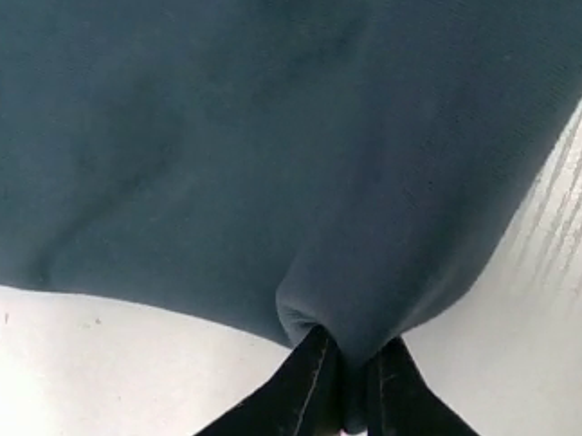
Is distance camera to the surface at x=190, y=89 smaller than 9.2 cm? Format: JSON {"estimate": false}
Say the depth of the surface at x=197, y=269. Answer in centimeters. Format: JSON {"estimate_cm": 17.9}
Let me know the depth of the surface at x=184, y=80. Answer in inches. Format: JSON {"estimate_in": 6.5}
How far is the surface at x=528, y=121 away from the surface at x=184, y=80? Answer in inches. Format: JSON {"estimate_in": 3.1}
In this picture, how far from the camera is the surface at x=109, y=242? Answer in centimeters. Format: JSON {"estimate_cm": 18.4}
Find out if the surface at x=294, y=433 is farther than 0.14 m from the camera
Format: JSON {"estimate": false}
